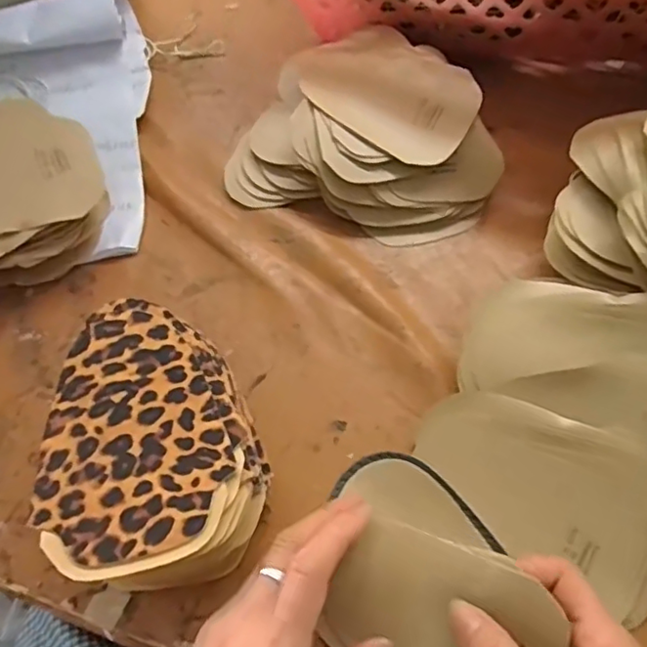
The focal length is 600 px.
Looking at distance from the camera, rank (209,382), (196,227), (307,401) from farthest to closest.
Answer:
(196,227), (307,401), (209,382)

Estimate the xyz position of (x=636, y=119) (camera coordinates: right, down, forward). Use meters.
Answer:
(0.205, -0.133, 0.393)

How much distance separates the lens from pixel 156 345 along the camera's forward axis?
0.34m

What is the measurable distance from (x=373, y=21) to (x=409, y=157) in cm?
13.4

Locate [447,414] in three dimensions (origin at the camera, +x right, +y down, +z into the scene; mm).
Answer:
(75, 55, 364)

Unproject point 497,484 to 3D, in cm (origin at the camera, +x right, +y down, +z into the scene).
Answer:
(10.1, 9.3, 34.8)

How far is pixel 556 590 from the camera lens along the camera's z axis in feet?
0.95

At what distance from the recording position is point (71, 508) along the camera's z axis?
0.30 meters

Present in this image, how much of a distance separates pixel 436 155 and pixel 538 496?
24.0 centimetres

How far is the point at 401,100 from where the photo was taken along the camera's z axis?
0.45 metres

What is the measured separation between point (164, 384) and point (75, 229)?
0.16 meters

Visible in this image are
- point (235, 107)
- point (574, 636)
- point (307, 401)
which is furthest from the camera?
point (235, 107)

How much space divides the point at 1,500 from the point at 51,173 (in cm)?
21.9

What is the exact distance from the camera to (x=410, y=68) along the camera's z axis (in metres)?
0.46

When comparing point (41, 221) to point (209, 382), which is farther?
point (41, 221)

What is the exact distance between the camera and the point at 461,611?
0.29 metres

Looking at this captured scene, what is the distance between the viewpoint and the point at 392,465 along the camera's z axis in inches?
14.34

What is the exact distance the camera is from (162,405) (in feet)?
1.06

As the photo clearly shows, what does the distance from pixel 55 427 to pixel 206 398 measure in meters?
0.08

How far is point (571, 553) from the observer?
0.34m

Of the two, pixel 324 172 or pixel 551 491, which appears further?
pixel 324 172

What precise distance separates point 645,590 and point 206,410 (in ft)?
0.84
